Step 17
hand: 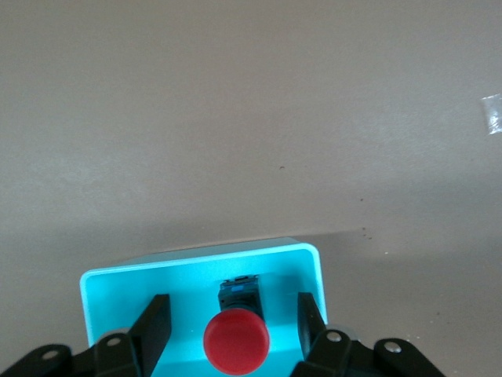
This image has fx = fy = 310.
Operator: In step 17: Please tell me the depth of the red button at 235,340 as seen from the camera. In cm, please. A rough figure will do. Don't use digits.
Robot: Seventeen centimetres
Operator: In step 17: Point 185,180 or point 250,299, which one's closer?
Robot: Point 250,299
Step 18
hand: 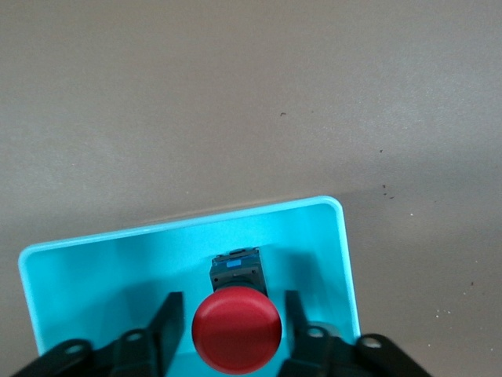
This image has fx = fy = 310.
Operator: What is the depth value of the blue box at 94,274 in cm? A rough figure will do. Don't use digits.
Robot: Seventeen centimetres
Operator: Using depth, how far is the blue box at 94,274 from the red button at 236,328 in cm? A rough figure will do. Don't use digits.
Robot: Ten centimetres
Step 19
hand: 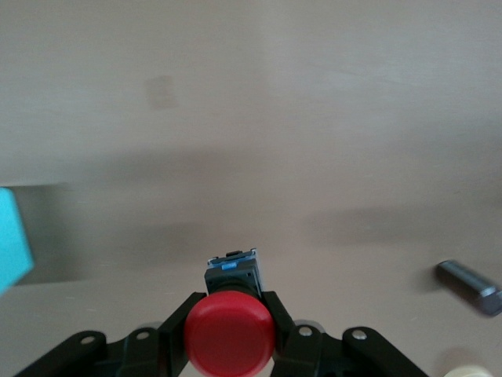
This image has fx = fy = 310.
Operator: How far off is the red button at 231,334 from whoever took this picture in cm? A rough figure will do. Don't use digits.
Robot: Thirteen centimetres
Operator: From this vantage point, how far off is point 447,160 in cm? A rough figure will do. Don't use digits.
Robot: Thirty centimetres
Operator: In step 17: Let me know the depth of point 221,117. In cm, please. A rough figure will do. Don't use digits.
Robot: Twenty-four centimetres
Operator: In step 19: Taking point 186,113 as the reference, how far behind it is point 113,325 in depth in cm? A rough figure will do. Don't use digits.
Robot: Six centimetres
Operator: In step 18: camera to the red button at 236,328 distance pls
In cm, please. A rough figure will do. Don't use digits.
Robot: Twelve centimetres
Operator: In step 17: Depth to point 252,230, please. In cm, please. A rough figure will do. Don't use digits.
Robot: Twenty-four centimetres
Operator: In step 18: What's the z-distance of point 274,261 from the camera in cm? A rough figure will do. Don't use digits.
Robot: Twenty centimetres
